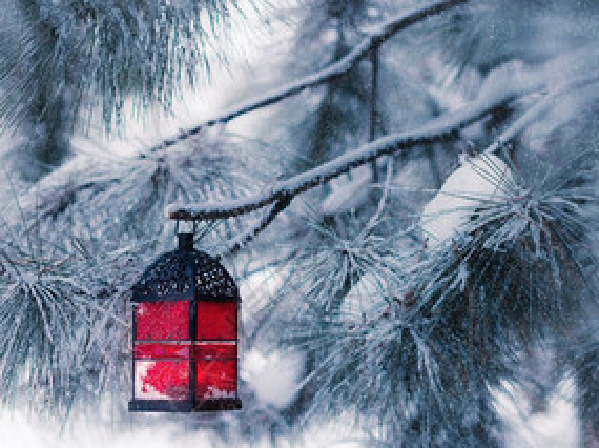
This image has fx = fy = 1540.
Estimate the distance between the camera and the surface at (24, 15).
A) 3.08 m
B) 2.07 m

B

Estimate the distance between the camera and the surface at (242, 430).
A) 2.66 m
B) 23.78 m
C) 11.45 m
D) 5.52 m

A

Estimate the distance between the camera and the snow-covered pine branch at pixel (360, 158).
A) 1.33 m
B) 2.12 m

B

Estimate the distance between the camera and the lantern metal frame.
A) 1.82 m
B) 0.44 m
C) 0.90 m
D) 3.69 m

A

